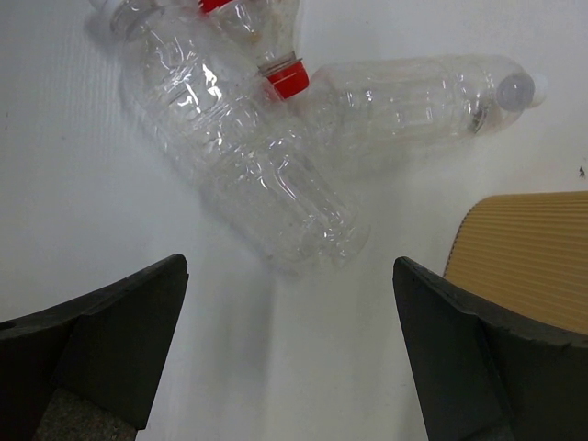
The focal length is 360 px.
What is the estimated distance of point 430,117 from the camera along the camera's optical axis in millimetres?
310

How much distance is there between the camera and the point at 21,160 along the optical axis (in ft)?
0.667

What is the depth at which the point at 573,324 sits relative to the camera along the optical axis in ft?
0.724

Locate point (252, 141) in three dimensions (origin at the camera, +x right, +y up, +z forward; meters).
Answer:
(-0.035, 0.053, 0.253)

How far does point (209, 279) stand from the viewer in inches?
9.85

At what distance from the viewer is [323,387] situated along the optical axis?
292 mm

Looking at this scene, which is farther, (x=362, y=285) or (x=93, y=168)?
(x=362, y=285)

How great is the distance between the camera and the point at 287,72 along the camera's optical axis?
233 mm

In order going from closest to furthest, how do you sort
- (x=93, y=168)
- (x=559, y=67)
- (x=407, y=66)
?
(x=93, y=168)
(x=407, y=66)
(x=559, y=67)

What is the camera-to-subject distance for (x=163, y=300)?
12.5 centimetres

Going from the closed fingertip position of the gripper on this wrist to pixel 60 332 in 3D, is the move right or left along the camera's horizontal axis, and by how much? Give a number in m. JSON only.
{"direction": "left", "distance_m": 0.044}

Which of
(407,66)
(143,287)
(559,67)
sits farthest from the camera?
(559,67)

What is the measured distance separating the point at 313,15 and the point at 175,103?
0.397ft

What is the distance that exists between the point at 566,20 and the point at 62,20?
17.53 inches

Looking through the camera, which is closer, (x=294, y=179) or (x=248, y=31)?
(x=248, y=31)

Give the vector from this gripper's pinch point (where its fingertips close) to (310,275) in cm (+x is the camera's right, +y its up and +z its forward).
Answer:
(1.3, -2.5, 13.0)

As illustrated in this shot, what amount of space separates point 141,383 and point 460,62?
33.9cm

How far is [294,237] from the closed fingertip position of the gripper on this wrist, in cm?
12.2

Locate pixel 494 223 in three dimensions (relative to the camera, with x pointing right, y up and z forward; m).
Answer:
(0.163, -0.005, 0.303)

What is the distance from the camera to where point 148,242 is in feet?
0.764

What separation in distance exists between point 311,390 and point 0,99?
0.930 feet

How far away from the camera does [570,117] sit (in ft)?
1.246

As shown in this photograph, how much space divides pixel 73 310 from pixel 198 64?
19.2 centimetres

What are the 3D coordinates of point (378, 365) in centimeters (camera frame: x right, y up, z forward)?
(6.7, -12.8, 31.2)

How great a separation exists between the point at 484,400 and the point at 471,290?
9.72 inches

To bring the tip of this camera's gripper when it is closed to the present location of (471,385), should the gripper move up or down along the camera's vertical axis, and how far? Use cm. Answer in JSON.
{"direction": "down", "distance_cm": 1.8}

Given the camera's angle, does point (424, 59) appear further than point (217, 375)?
Yes
